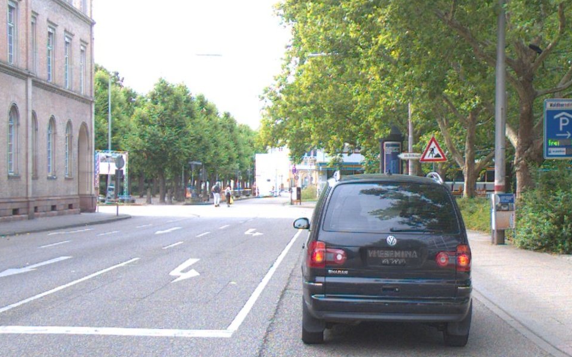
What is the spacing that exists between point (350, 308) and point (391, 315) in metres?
0.38

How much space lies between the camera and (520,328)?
449 inches

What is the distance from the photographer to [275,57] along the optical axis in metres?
74.8

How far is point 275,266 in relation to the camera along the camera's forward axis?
19.4 m

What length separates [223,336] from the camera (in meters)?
10.6

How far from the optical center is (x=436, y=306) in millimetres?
8924

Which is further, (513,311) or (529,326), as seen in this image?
(513,311)

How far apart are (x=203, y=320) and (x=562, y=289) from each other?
620 centimetres

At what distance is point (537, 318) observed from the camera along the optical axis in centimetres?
1210

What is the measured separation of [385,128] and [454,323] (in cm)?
4469

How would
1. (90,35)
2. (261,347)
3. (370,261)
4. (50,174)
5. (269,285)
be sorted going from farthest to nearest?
(90,35), (50,174), (269,285), (261,347), (370,261)

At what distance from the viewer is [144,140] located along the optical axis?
77.8m

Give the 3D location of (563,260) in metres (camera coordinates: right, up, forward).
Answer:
(5.86, -1.64, 20.09)

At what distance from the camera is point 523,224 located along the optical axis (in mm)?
25674

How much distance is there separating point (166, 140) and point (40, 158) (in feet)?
105

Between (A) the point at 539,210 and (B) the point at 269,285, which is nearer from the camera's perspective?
(B) the point at 269,285

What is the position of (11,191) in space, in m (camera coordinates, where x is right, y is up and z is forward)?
(-11.07, -0.51, 40.33)

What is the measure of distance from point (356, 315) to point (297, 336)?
1764mm

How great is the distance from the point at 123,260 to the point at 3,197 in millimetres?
20608

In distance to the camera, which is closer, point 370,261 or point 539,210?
point 370,261

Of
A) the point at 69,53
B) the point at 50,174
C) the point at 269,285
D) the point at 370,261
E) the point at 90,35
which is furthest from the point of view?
the point at 90,35

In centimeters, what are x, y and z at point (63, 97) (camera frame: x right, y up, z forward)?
(-1096, 382, 4921)

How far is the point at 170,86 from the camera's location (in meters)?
79.9
